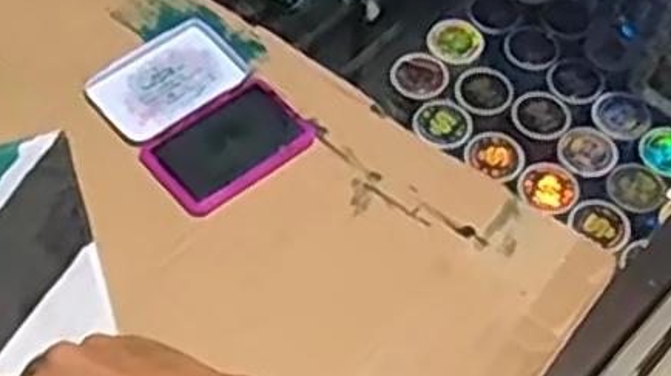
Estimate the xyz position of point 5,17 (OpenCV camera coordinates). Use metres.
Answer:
(-0.235, -0.121, 0.754)

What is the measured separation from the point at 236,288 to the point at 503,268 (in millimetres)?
168

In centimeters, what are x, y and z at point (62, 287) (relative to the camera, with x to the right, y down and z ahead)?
(-16.4, 6.0, 62.5)

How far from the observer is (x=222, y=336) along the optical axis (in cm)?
62.0

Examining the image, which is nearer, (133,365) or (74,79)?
(133,365)

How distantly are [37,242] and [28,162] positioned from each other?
2.27 inches

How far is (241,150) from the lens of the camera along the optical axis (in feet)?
2.260

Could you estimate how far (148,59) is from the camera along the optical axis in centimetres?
73.7

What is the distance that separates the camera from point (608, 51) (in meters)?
1.061

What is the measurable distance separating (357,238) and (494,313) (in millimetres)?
99

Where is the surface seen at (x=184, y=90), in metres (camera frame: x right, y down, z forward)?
(-0.104, -0.067, 0.722)

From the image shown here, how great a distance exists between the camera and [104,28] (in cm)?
75.2

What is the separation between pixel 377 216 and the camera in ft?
2.213

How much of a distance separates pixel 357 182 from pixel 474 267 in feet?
0.316

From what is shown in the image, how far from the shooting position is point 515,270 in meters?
0.654

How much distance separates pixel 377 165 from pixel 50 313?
0.230 m

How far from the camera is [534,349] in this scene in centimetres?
62.8

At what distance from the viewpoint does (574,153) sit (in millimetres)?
985

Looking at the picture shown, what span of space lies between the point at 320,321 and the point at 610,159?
453 millimetres
